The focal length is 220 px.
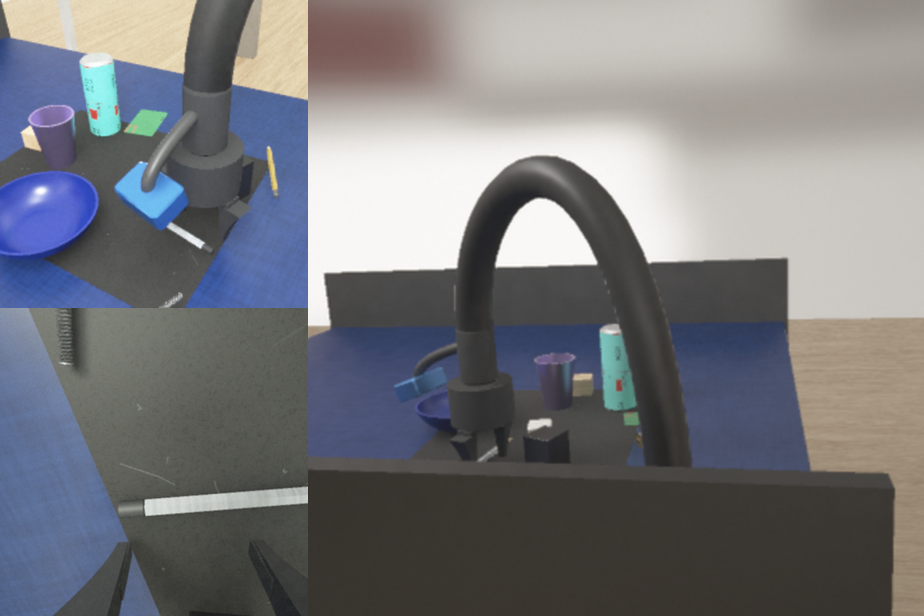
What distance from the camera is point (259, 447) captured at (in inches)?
4.12

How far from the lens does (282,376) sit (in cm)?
9.4

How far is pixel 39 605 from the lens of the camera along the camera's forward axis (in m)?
0.146

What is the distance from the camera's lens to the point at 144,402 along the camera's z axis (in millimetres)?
101

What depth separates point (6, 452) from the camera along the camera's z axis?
11.2cm

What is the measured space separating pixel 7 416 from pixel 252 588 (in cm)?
16.3

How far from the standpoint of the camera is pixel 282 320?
3.42 inches

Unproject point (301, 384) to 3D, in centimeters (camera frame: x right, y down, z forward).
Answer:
(6.4, -3.4, 9.4)

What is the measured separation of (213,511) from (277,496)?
32 millimetres

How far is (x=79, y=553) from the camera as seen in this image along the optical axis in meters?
0.131

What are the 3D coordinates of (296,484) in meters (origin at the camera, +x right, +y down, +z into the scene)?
(0.072, 0.011, 0.110)

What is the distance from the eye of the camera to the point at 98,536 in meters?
0.127

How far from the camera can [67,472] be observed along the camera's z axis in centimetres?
11.4

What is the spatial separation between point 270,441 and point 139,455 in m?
0.063

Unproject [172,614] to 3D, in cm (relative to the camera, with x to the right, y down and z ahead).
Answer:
(1.3, 9.8, 14.4)
